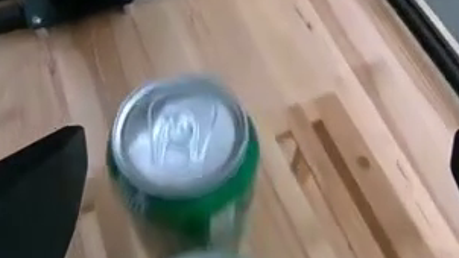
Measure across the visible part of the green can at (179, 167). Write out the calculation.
Actual span: about 5.8 cm
Opposite edges: (113, 177), (259, 157)
Span in pixels = sqrt((259 - 113)^2 + (177 - 157)^2) = 147 px
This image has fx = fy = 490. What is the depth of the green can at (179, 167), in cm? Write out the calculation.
Distance = focal length * actual span / span in pixels = 490 * 5.8 / 147 = 19.3 cm
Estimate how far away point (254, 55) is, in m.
0.570
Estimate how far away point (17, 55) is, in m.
0.560
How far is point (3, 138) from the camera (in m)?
0.502
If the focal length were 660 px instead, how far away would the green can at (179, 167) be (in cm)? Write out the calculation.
Distance = focal length * actual span / span in pixels = 660 * 5.8 / 147 = 26.0 cm
